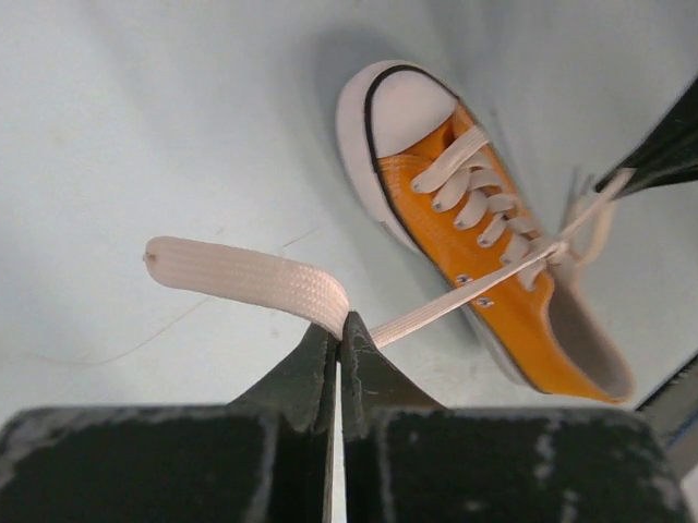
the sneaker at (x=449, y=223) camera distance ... 276 millimeters
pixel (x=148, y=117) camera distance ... 239 millimeters
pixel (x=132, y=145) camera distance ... 238 millimeters
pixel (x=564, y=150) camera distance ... 359 millimeters
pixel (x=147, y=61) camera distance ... 235 millimeters
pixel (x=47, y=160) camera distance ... 224 millimeters
